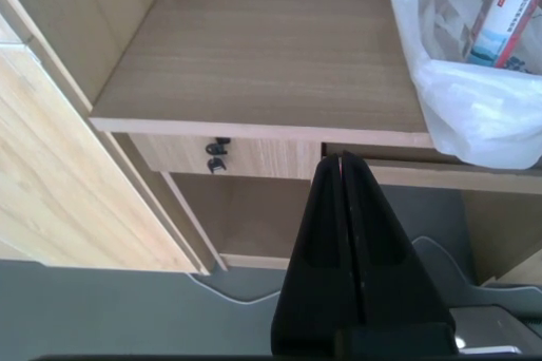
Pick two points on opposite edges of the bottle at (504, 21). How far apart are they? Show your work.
Physical size ~ 5.5 cm
Edges: (482, 8), (522, 31)
Size in the image = sqrt((522 - 482)**2 + (31 - 8)**2) = 46 px
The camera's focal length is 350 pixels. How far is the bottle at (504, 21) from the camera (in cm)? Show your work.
Depth = focal length * physical size / size in the image = 350 * 5.5 / 46 = 41.8 cm
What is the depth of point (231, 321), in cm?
100.9
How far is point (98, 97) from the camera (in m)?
0.50
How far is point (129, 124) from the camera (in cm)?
48.0
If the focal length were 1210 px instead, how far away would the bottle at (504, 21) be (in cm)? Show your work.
Depth = focal length * physical size / size in the image = 1210 * 5.5 / 46 = 144.7 cm
